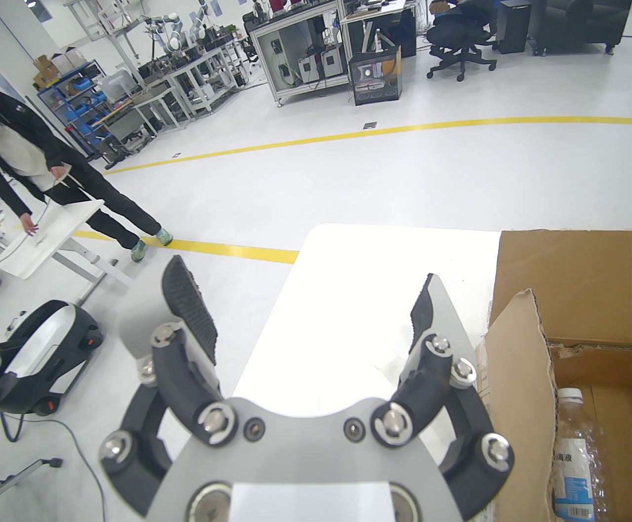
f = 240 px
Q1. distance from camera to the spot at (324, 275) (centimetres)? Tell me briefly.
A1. Seen from the camera, the spot at (324, 275) lies at a depth of 58.1 centimetres.

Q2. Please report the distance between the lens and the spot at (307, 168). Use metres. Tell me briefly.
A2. The spot at (307, 168) sits 2.031 metres from the camera.

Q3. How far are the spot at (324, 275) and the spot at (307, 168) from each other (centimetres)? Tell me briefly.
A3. The straight-line distance between the spot at (324, 275) and the spot at (307, 168) is 167.9 centimetres.

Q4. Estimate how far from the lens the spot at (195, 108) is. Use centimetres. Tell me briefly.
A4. The spot at (195, 108) lies at roughly 397.0 centimetres from the camera.

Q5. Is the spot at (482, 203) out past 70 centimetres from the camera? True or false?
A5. True

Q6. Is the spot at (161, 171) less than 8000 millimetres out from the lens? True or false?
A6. True

